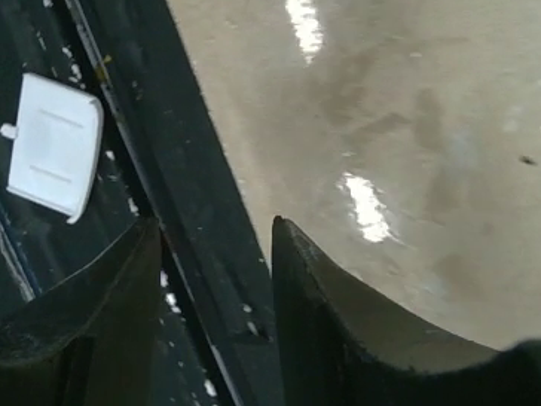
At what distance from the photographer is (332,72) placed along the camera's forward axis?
180mm

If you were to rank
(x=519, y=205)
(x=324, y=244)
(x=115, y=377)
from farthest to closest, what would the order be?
(x=324, y=244), (x=519, y=205), (x=115, y=377)

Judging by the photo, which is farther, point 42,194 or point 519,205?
point 42,194

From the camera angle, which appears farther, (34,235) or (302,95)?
(34,235)

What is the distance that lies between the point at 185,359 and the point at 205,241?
2.09 inches

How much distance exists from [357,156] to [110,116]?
88 millimetres

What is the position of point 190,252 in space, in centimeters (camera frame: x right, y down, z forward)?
(-3.0, 1.8, 21.9)

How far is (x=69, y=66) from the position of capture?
0.199 metres

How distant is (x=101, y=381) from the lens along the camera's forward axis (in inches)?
2.96

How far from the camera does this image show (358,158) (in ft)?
0.620

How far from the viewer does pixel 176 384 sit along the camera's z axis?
0.792ft

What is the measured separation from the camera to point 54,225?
0.226 m

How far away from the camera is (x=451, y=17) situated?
0.165 metres

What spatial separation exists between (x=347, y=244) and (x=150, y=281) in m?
0.094

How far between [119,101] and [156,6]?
0.037 m

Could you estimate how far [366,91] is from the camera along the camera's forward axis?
18.0cm

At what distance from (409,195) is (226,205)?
6.2cm

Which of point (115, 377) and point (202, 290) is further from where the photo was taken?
point (202, 290)

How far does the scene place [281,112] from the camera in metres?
0.189

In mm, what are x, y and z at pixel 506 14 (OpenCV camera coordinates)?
(64, -52, 162)

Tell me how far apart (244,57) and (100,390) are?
0.132 meters

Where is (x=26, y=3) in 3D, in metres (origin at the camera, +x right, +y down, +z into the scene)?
(-0.086, -0.070, 0.193)

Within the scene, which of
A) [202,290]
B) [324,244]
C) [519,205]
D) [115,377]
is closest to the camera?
[115,377]
